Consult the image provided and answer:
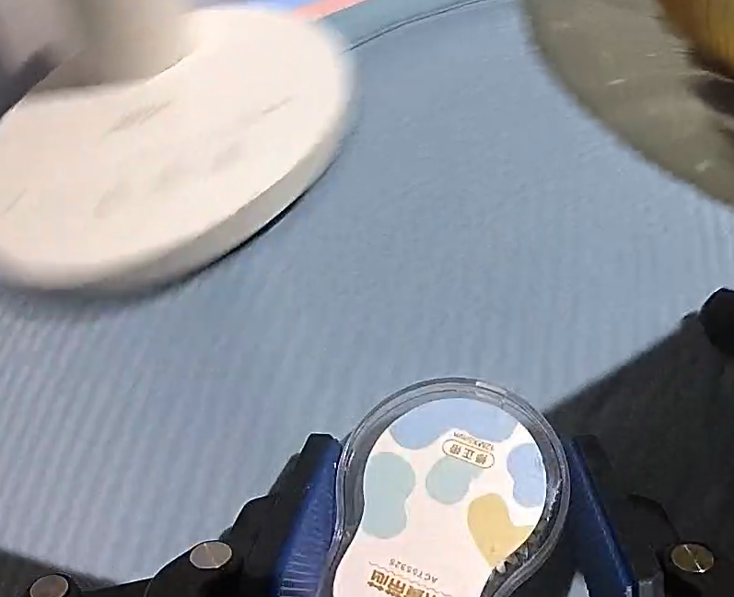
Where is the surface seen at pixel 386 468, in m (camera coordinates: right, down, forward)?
(0.004, 0.035, 0.115)

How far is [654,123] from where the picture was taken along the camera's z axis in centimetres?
18.8

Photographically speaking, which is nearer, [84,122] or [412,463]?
[412,463]

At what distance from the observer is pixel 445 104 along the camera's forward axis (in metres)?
0.197

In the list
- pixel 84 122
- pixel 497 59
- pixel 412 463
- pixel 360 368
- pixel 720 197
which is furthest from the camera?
pixel 497 59

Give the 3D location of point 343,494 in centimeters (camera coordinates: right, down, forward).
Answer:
(-0.6, 4.0, 11.2)

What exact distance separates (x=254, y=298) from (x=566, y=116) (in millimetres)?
129

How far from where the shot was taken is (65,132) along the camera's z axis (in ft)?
0.611

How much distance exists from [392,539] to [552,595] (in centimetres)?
3.9

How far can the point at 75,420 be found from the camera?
0.138 m

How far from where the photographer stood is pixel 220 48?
0.206 m

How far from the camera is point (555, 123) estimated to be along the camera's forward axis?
0.620ft

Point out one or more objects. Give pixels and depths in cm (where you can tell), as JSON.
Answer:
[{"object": "blue textured mat", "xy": [455, 241], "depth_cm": 16.2}, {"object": "clear correction tape dispenser", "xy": [436, 545]}]

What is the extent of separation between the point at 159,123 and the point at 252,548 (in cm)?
14.9

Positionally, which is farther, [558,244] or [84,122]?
[84,122]

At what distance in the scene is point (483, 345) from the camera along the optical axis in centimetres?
14.3

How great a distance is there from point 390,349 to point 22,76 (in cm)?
24.2

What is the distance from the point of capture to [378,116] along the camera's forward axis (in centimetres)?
19.5
